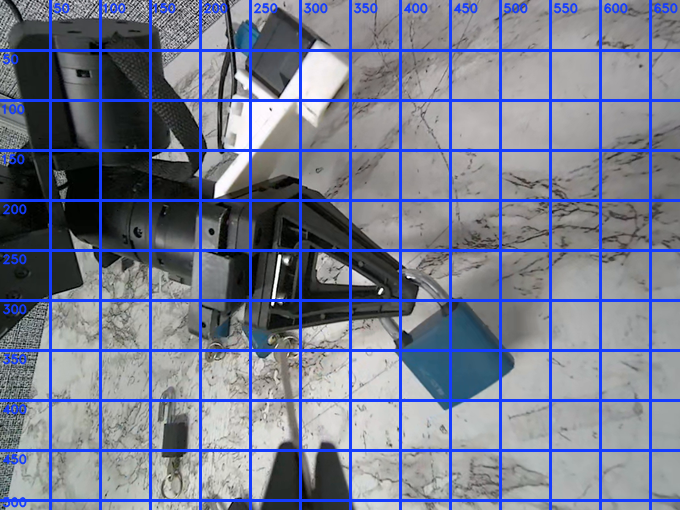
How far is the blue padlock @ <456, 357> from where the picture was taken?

20.8 cm.

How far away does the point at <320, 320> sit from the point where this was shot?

21.8 cm.

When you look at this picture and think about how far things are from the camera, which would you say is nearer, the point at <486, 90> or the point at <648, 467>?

The point at <648, 467>.

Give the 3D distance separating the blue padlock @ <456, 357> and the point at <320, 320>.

7.0 cm.

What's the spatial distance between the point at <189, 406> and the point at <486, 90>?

36.5 cm.

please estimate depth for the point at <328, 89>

18.2 cm.

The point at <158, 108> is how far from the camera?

18.8 cm.

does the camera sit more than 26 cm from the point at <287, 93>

Nope.

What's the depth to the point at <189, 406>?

40.0 cm.

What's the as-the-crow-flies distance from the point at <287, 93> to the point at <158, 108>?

6.3 cm.

